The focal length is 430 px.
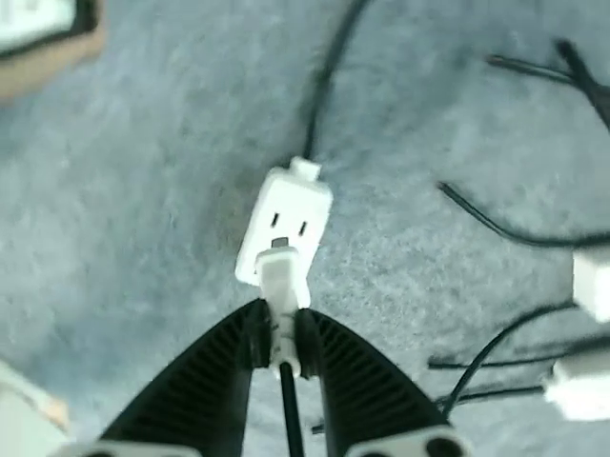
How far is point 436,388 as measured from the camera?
0.766 ft

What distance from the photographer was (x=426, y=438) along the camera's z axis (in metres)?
0.07

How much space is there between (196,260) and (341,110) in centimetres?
9.2

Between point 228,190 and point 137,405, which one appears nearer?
point 137,405

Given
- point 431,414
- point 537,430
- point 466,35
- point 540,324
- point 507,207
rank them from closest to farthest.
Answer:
point 431,414
point 466,35
point 507,207
point 540,324
point 537,430

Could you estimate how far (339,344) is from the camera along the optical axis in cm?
10.7

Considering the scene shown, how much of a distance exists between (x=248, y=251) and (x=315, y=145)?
2.07 inches

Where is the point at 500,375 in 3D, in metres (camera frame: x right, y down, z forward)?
(0.100, 0.080, 0.234)

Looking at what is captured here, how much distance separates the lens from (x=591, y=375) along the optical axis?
0.711 feet

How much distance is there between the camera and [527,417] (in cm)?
24.8

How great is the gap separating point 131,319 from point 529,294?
195mm

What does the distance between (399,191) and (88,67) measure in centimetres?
13.4

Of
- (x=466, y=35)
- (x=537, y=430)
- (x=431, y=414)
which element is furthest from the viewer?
(x=537, y=430)

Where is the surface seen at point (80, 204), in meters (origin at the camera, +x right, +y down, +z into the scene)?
(-0.099, -0.010, 0.181)

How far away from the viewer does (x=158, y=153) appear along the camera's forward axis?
0.578 ft

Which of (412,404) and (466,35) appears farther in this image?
(466,35)

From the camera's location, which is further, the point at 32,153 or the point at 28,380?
the point at 28,380

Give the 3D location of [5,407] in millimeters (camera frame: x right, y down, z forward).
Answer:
(-147, 84, 201)

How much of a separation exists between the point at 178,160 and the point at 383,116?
0.284 ft

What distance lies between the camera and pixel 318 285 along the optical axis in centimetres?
20.4

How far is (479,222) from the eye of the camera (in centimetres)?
19.9

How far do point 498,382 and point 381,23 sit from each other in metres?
0.19

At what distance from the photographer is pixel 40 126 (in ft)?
0.55
